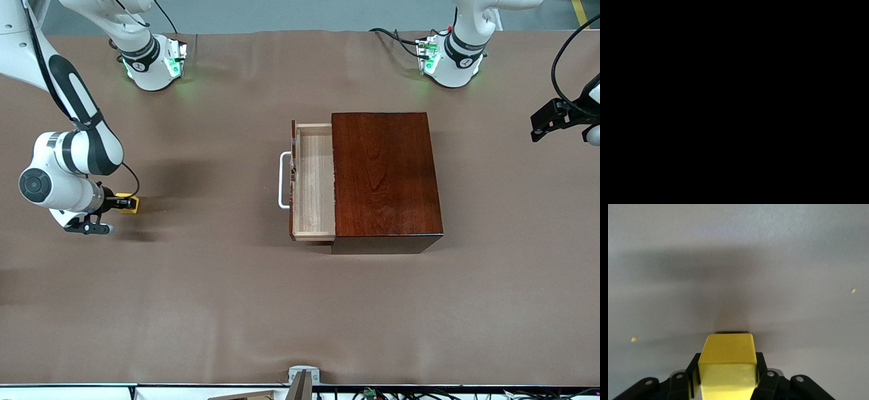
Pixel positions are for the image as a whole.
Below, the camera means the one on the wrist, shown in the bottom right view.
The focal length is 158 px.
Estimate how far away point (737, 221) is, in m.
0.14
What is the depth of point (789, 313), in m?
0.17
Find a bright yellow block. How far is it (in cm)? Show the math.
Location: (727, 361)
Opposite edges: (698, 367), (756, 366)
Span in the image = √((756 - 698)² + (367 - 366)²) = 58 px
Physical span ≈ 4.7 cm
Depth = focal length · physical span / span in the image = 158 · 4.7 / 58 = 12.8 cm
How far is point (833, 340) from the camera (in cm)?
18.3
